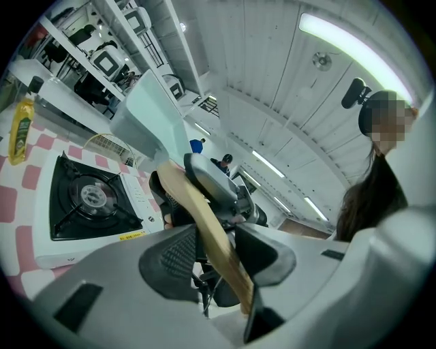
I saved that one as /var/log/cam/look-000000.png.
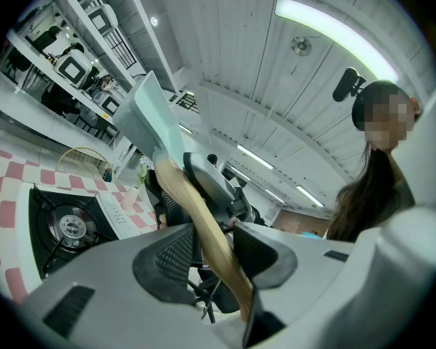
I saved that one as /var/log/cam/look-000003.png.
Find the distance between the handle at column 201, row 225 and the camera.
approximately 0.09 meters
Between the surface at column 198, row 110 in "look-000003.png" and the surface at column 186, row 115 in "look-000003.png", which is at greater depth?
the surface at column 186, row 115 in "look-000003.png"
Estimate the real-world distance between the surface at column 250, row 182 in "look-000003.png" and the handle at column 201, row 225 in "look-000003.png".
approximately 5.49 meters
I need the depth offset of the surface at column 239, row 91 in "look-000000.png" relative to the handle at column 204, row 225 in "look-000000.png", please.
approximately 1.90 meters
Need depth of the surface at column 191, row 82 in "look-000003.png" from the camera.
approximately 1.85 meters
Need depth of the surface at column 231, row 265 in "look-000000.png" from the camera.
approximately 0.07 meters
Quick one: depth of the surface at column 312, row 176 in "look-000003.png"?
approximately 2.60 meters
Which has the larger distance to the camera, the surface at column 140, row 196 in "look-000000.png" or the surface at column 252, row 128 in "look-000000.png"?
the surface at column 252, row 128 in "look-000000.png"
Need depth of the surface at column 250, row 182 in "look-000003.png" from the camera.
approximately 5.31 meters
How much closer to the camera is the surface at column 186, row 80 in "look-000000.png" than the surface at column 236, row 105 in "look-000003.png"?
1.01 meters
